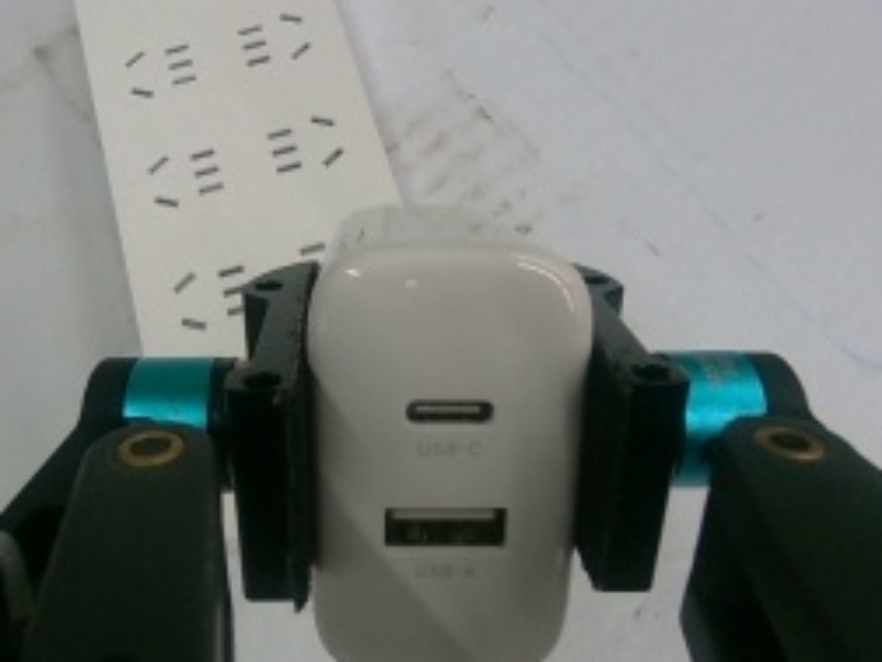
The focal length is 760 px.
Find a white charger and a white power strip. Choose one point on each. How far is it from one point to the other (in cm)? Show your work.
White charger: at (449, 316), depth ~ 8.7 cm
White power strip: at (243, 148), depth ~ 24.0 cm
Offset across the image ~ 7.9 cm
Depth offset = 24.0 - 8.7 = 15.3 cm
Straight-line distance = sqrt(offset across the image**2 + depth offset**2) = sqrt(7.9**2 + 15.3**2) = 17.2 cm
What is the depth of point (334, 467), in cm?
9.3
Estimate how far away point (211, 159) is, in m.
0.24
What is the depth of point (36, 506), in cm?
7.6
